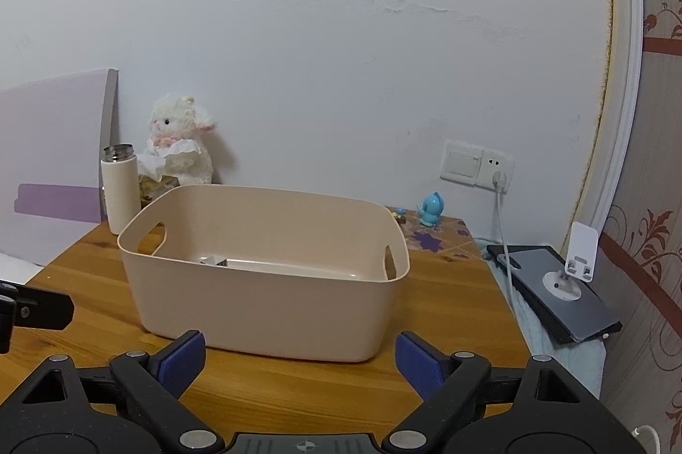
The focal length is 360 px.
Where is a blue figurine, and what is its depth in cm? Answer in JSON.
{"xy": [430, 209], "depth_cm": 68.7}
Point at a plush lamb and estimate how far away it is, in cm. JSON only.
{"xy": [181, 139], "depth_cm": 66.1}
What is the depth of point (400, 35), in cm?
59.9
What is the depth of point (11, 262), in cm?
84.3
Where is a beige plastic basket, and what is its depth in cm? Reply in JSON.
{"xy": [259, 314], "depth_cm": 32.1}
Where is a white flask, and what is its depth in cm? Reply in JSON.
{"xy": [119, 193], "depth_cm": 52.7}
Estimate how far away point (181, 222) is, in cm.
47.3
